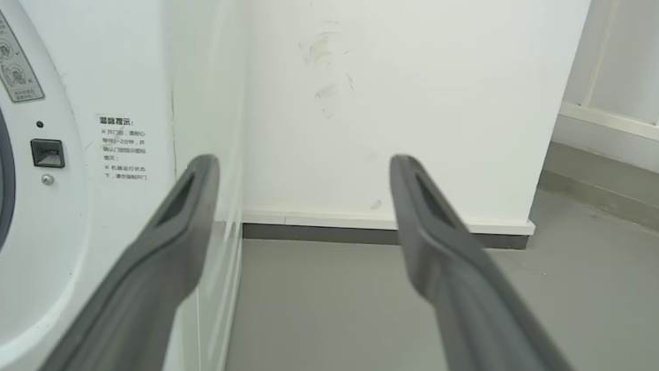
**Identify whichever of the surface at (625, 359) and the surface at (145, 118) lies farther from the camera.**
The surface at (625, 359).

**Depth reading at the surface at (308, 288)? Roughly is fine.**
936 mm.

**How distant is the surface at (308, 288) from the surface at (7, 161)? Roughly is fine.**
696 mm.

